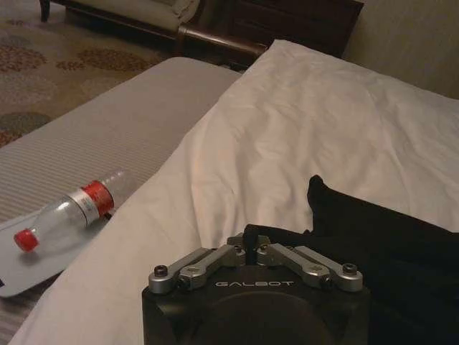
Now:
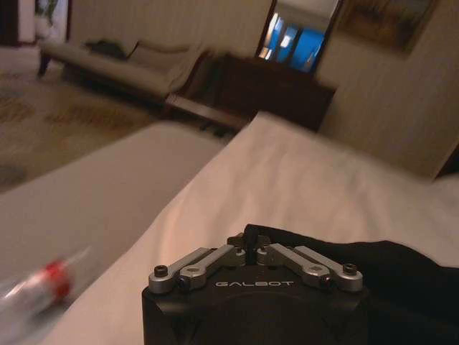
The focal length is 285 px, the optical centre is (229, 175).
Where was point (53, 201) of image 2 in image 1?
[82, 134]
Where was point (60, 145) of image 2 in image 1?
[78, 90]
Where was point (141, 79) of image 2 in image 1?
[148, 13]
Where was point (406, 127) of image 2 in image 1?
[443, 42]
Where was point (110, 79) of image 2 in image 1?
[116, 16]
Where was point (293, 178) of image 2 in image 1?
[320, 96]
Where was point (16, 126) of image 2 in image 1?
[32, 74]
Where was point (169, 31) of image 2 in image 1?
out of view
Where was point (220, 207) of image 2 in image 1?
[248, 123]
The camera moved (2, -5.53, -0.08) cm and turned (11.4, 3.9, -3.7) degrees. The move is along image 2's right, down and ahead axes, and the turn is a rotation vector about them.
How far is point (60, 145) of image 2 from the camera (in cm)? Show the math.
Same point in image 1: (78, 90)
Lens distortion: small
With the camera's turn undone = (78, 90) rotated by (-11.4, -3.9, 3.7) degrees = (63, 137)
Disparity in y = 137 - 145 = -8 px, too small to triangulate
Depth ≈ 185.5 cm
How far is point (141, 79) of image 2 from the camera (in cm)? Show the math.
Same point in image 1: (148, 13)
Lens distortion: small
With the camera's turn undone = (148, 13) rotated by (-11.4, -3.9, 3.7) degrees = (143, 74)
Disparity in y = 74 - 79 = -5 px, too small to triangulate
Depth ≈ 276.9 cm
